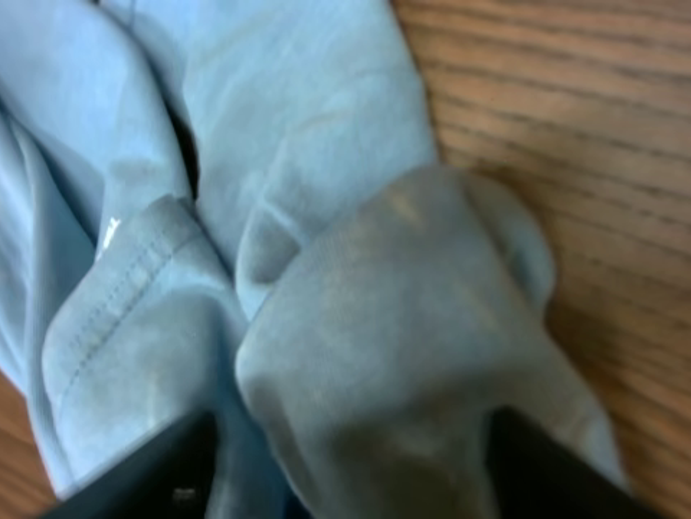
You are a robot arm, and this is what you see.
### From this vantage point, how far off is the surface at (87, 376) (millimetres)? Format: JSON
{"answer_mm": 123}

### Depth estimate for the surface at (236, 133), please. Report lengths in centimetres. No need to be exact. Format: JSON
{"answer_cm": 15}

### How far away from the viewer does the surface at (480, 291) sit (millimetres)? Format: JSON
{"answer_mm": 93}

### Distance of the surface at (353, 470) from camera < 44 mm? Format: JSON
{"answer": false}

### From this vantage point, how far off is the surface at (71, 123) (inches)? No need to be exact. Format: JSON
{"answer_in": 8}

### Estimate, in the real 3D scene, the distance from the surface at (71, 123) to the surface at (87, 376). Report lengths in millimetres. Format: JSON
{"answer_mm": 125}

